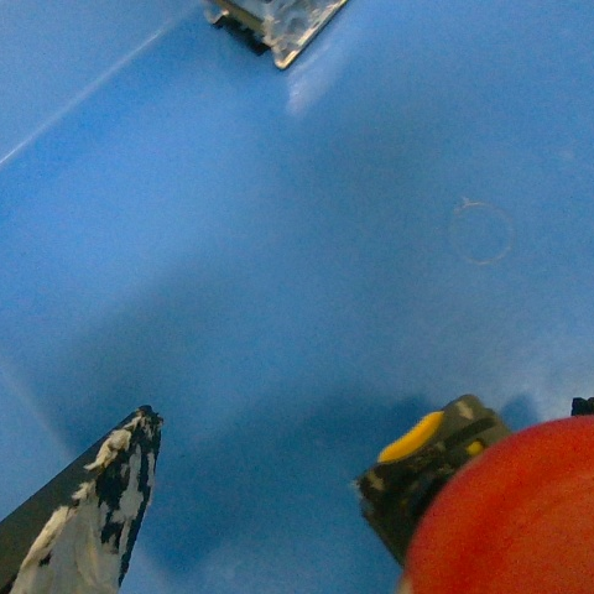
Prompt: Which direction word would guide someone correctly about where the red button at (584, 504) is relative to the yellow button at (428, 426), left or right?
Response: right

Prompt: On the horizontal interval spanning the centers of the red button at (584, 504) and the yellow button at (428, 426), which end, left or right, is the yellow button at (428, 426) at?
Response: left

